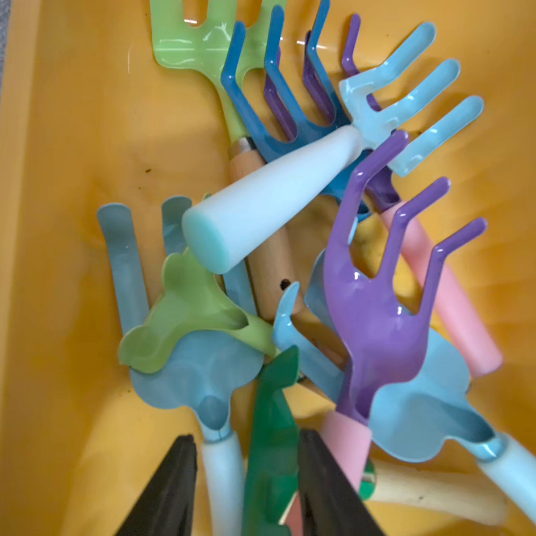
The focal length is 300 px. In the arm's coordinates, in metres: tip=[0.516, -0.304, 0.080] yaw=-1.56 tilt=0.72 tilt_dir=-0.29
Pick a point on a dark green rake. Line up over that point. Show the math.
Dark green rake: pixel (270, 440)
Spot straight below the gripper: (228, 420)
Error right in the image ≈ 0.017 m
Error up in the image ≈ -0.007 m
Image right, in the arm's axes = (cos(yaw), sin(yaw)) = (cos(-1.56), sin(-1.56)) = (0.011, -1.000)
Image up, in the arm's axes = (-sin(yaw), cos(yaw)) = (1.000, 0.011)
Move = error right * image right + error up * image up = 0.017 * (0.011, -1.000) + (-0.007) * (1.000, 0.011) = (-0.007, -0.017) m
New position = tip + move = (0.516, -0.304) + (-0.007, -0.017) = (0.509, -0.321) m
Length of the move = sqrt((-0.007)^2 + (-0.017)^2) = 0.018 m
Lined up already (within 0.02 m)? 0.018 < 0.02, so yes
